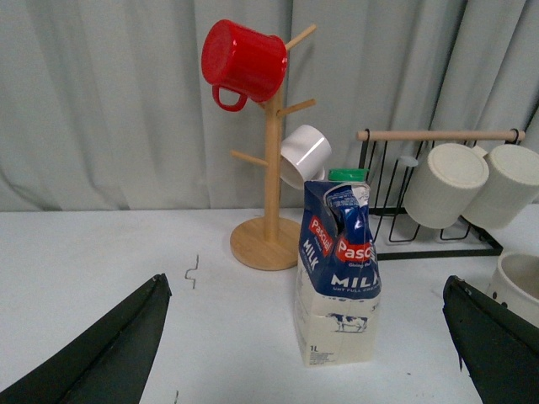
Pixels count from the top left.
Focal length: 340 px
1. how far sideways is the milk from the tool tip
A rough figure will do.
right by 5 cm
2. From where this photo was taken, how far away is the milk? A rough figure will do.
28 cm
